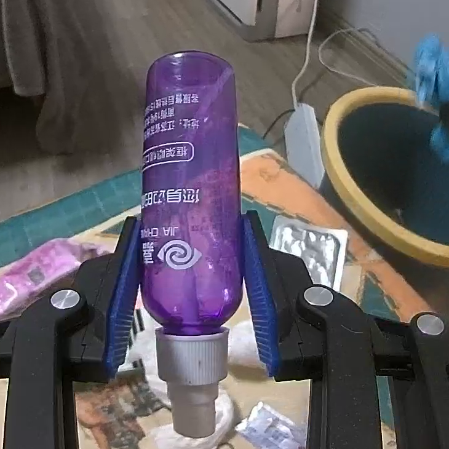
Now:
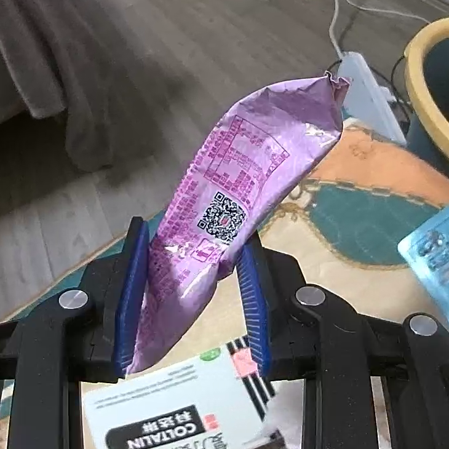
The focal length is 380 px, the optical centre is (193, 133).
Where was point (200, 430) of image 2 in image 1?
hidden
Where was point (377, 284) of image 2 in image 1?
hidden
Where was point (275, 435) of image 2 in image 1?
[136, 363]
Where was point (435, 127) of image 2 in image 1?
[330, 166]
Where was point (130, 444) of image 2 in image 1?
hidden
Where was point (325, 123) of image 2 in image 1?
moved
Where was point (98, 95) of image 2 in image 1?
[75, 90]
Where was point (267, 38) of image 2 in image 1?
[237, 77]
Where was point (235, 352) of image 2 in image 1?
hidden
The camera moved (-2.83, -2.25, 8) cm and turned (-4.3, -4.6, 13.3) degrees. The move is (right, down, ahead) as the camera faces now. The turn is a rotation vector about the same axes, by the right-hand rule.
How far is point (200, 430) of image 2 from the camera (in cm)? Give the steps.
Match in image 1: hidden, so can't triangulate
Estimated depth ≈ 17.0 cm
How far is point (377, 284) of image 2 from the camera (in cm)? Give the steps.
Match in image 1: hidden, so can't triangulate
Estimated depth ≈ 21.9 cm
